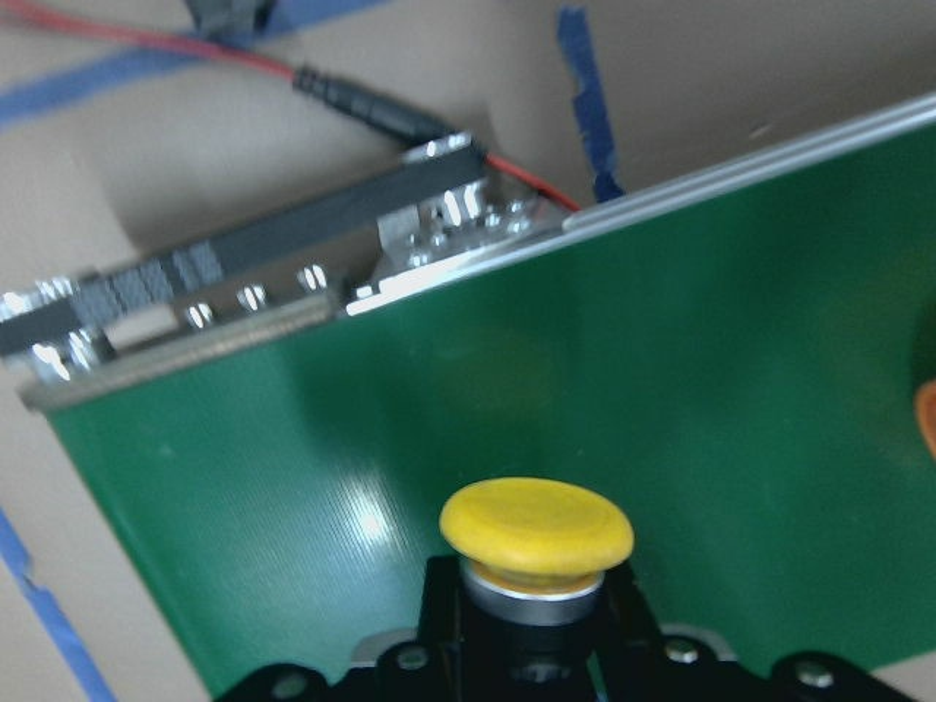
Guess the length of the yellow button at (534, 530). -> about 4.0 cm
